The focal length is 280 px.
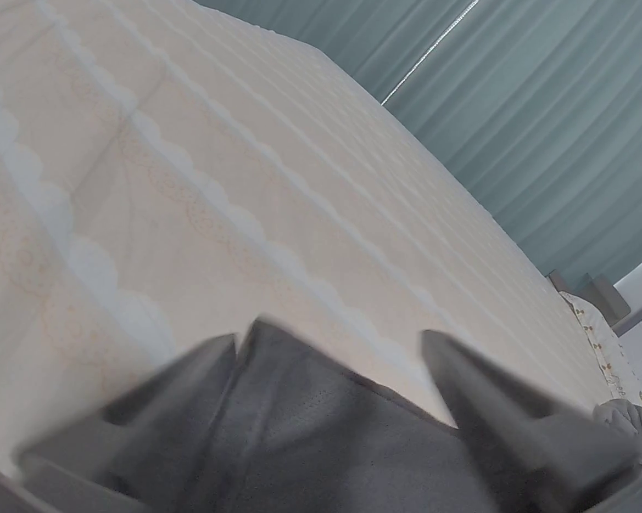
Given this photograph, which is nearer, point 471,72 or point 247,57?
point 247,57

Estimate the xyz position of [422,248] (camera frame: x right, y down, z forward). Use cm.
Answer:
(11.2, -0.6, 30.6)

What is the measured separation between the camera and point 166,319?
100mm

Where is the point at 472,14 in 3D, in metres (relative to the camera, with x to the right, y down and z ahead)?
(0.665, -1.009, 0.846)

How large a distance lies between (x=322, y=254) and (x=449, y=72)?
1.28 m

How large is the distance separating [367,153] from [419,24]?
3.531 feet

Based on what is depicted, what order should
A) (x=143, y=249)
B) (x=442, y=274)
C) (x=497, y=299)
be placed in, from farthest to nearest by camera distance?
(x=497, y=299)
(x=442, y=274)
(x=143, y=249)

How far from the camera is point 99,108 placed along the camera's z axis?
122 mm

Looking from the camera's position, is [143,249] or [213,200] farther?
[213,200]

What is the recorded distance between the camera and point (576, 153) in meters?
0.99

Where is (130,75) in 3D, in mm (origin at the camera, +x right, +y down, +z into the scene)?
(-140, -123, 154)

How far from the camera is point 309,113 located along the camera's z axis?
348 mm

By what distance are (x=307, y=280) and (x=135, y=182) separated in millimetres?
103

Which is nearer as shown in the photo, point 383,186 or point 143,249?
point 143,249

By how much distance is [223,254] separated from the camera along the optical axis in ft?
0.44

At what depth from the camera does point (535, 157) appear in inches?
42.31

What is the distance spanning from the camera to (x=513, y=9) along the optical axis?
77.0 cm

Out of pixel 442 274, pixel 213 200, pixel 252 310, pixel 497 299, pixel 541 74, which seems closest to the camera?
pixel 252 310

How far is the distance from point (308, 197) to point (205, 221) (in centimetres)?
9.8

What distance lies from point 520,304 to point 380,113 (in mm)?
631

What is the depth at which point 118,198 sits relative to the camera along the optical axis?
10.9 centimetres

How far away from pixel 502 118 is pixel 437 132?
31.2 cm

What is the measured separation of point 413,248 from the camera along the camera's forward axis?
28.9 cm
